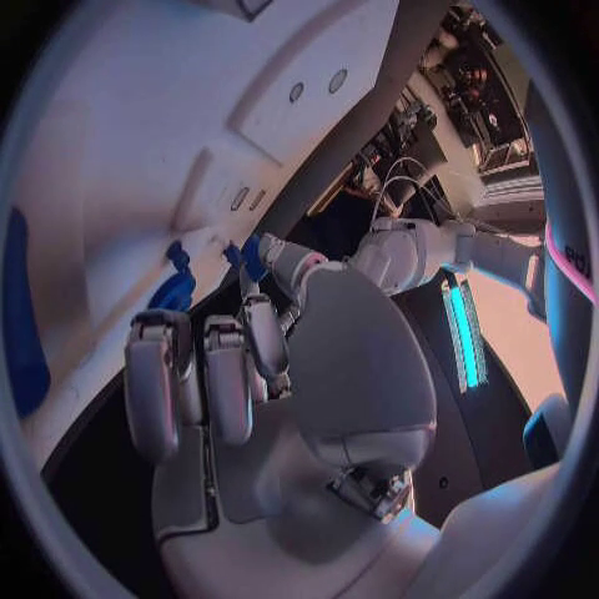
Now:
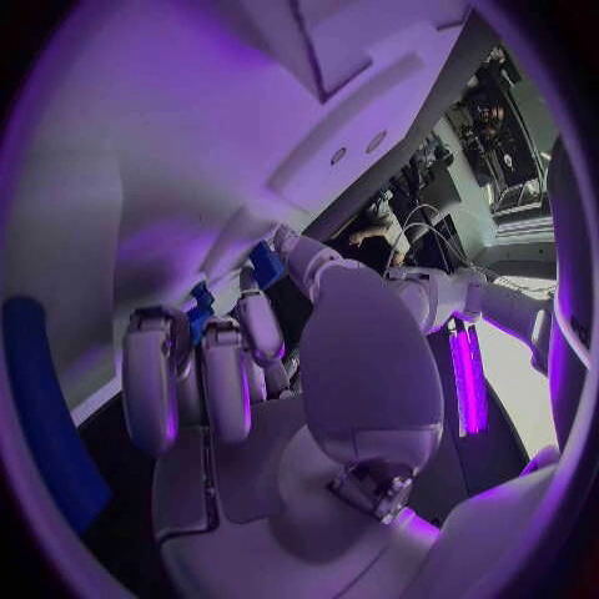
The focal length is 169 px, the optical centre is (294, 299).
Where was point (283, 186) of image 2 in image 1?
[242, 124]
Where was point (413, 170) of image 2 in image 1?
[394, 131]
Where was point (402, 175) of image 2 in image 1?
[382, 135]
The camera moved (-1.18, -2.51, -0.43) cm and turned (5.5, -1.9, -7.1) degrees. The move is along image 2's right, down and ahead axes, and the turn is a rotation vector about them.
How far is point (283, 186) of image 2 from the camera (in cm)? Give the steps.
In image 1: (242, 124)
Lens distortion: too large to triangulate
Estimated depth: about 8.8 cm
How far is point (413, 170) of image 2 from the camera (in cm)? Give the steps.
In image 1: (394, 131)
Lens distortion: too large to triangulate
Estimated depth: about 47.2 cm
